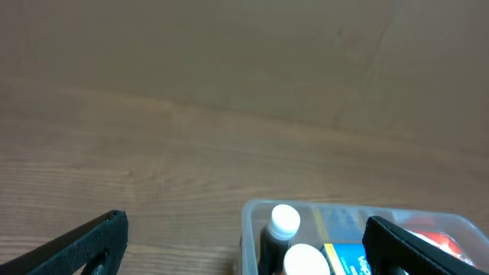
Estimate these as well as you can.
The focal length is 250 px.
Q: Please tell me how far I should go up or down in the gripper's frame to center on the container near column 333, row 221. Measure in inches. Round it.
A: Down by 6 inches.
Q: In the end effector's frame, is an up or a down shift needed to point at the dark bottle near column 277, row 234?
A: Down.
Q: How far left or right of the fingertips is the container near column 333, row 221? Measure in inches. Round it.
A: Right by 4 inches.
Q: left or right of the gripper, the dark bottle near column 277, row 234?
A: Right.
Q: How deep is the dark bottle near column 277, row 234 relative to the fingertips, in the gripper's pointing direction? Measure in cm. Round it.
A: 11 centimetres.
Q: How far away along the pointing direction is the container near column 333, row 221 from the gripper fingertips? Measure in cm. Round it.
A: 16 centimetres.
